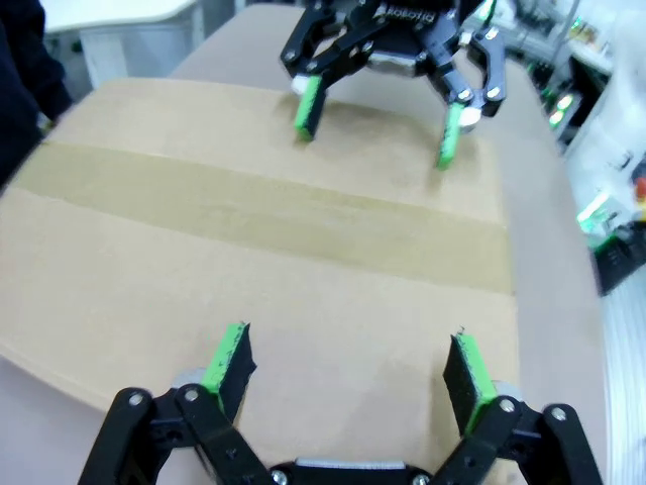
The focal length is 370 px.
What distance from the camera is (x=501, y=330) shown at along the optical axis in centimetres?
15.9

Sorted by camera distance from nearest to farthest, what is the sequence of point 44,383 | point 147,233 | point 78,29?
point 147,233, point 44,383, point 78,29

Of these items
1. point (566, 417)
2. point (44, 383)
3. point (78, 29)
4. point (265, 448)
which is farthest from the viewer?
point (78, 29)

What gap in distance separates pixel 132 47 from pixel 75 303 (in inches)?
67.73

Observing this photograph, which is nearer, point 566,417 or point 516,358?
point 566,417

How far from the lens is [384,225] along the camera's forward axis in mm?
191

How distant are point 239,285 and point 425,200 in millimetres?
113

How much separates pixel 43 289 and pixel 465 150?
0.280 m

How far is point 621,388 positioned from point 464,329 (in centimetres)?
46.9

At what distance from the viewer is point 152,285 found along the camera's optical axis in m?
0.164

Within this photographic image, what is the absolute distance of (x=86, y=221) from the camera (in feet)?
0.596

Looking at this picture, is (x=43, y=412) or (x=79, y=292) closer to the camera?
(x=79, y=292)

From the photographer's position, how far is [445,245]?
0.610 feet

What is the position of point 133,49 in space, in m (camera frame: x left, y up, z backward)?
(0.885, 0.925, -1.370)

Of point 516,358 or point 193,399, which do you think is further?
point 516,358

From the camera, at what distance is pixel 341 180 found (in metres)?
0.208

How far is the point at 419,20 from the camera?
21.6cm

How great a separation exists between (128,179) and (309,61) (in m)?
0.142

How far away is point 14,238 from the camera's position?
6.75 inches

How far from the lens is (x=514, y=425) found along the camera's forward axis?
0.082 meters

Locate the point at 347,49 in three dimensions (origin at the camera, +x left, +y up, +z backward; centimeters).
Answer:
(-1.6, 13.2, -21.9)

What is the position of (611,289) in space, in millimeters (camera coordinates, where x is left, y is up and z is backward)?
(-472, -68, -469)

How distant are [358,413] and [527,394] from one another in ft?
0.658
